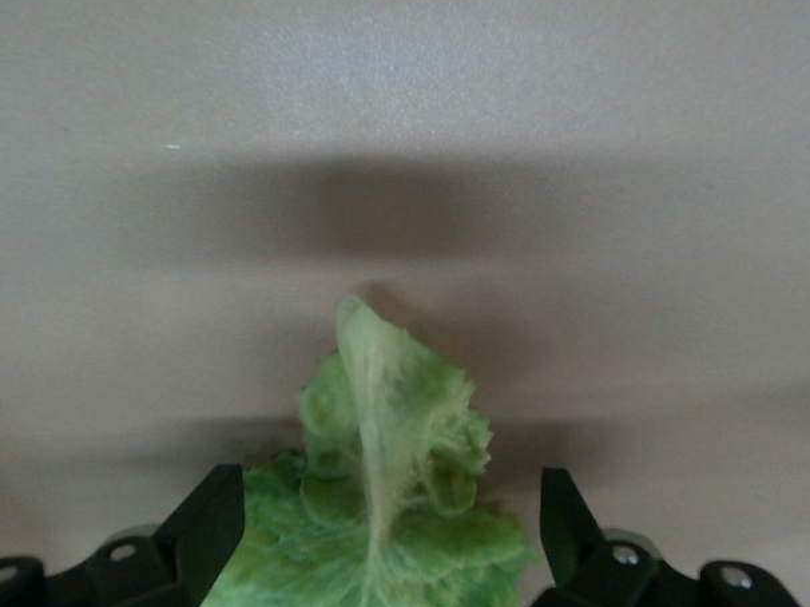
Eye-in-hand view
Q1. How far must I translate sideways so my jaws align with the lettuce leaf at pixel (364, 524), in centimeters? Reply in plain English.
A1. It comes to 1 cm left.

